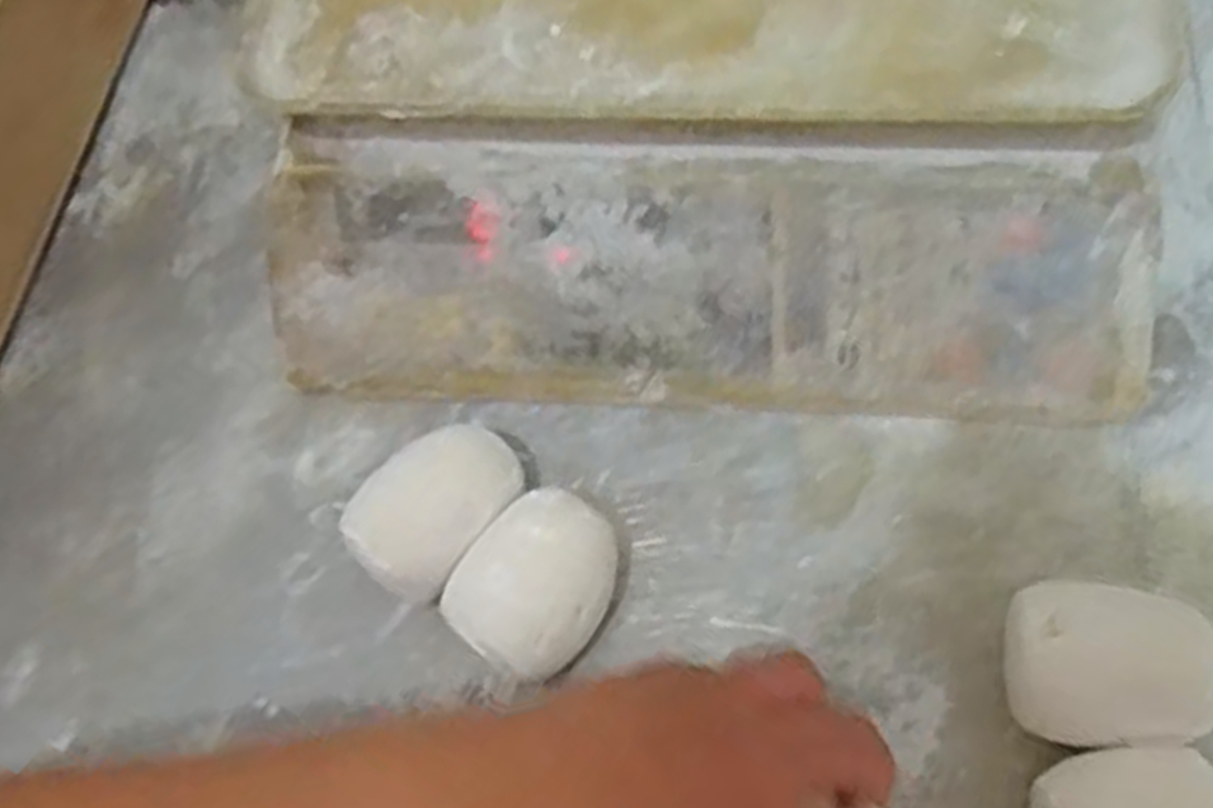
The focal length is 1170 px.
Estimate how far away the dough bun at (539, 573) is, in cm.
41.0
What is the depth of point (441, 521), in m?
0.407
